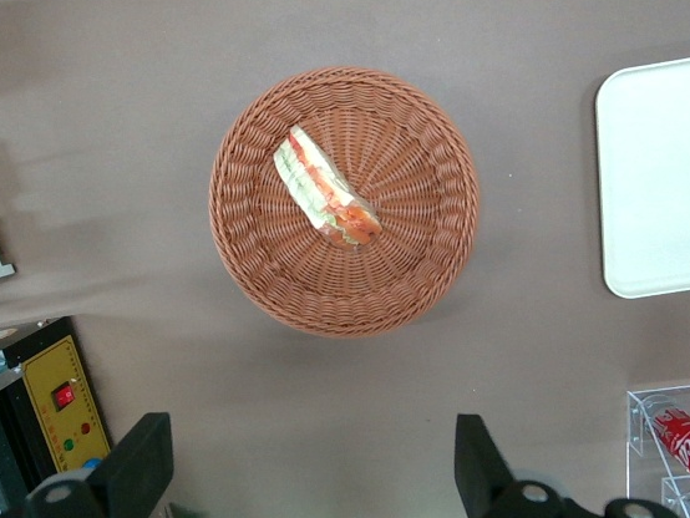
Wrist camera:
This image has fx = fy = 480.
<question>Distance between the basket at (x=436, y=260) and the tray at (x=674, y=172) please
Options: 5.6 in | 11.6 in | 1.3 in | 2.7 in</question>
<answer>11.6 in</answer>
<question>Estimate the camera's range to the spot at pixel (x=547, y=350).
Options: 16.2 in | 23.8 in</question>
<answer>23.8 in</answer>
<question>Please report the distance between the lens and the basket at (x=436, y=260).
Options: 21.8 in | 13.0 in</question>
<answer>21.8 in</answer>
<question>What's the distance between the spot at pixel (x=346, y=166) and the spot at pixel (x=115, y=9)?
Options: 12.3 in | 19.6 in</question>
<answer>12.3 in</answer>
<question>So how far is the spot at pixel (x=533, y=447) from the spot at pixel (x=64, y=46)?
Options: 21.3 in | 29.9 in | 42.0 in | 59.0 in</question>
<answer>29.9 in</answer>
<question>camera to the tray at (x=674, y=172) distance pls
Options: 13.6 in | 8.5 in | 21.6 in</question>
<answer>21.6 in</answer>
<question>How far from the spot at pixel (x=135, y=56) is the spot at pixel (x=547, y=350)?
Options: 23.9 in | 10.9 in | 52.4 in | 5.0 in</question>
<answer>23.9 in</answer>
